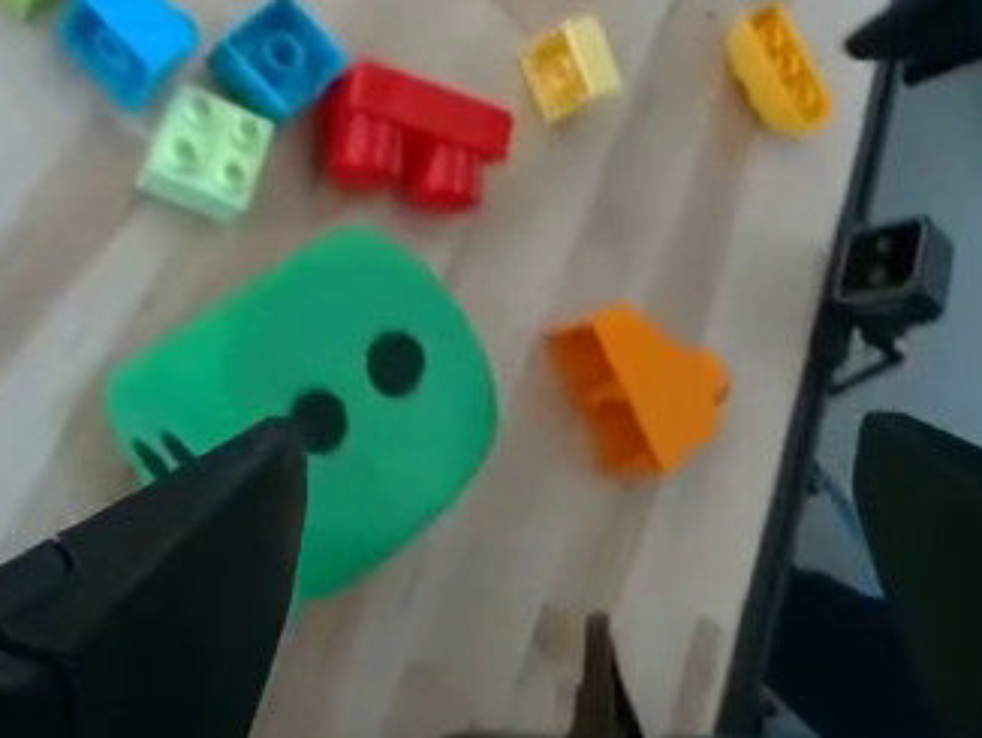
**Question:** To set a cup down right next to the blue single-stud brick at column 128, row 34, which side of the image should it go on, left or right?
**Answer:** left

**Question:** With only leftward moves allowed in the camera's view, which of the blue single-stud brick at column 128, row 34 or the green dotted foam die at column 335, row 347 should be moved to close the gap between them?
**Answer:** the green dotted foam die

